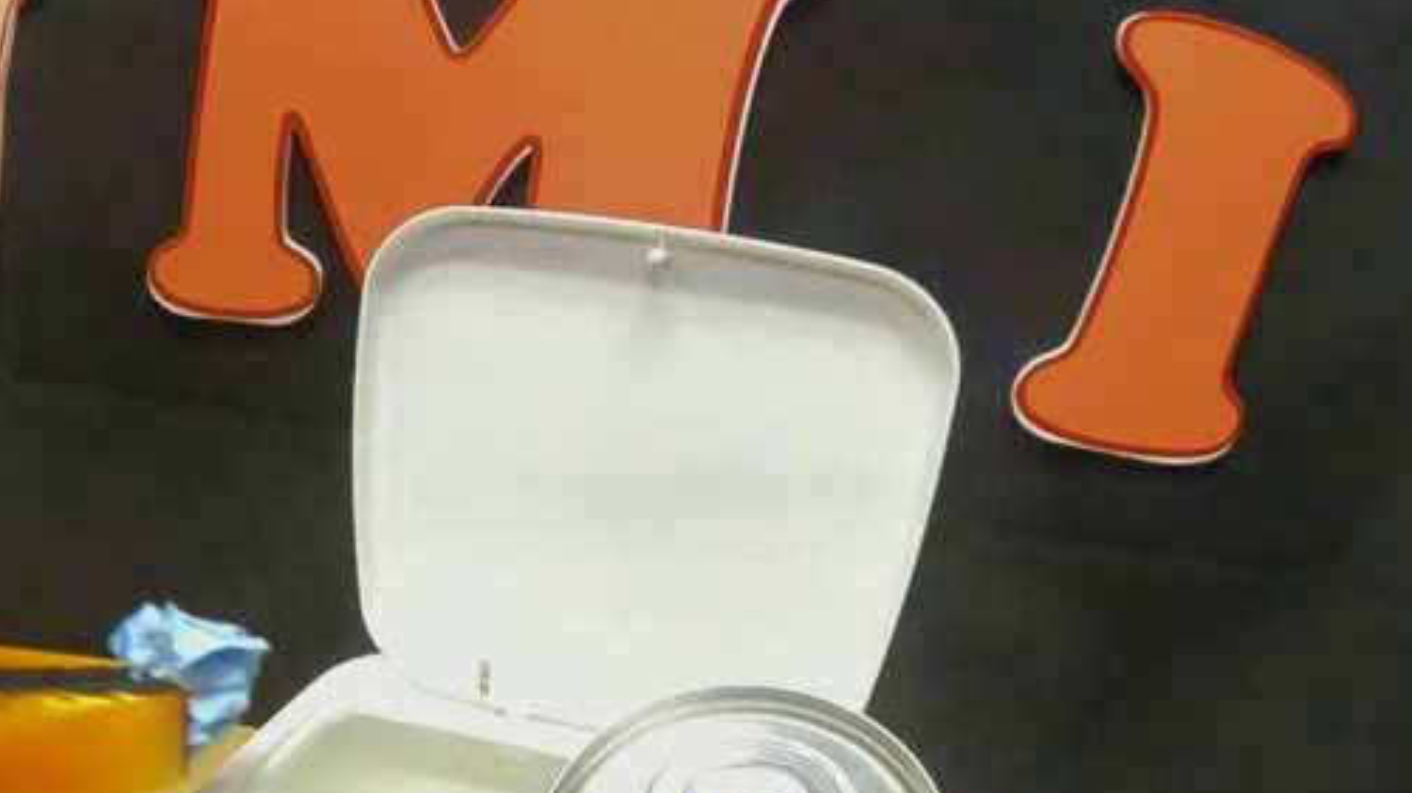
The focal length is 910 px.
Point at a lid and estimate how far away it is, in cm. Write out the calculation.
Pixel: (650, 393)
Edge pixels: (353, 439), (927, 516)
Span in pixels = √((927 - 353)² + (516 - 439)²) = 579 px
True span ≈ 19.0 cm
Depth = focal length · true span / span in pixels = 910 · 19.0 / 579 = 29.9 cm
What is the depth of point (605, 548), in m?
0.295
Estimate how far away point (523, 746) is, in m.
0.304
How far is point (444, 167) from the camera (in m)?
0.411
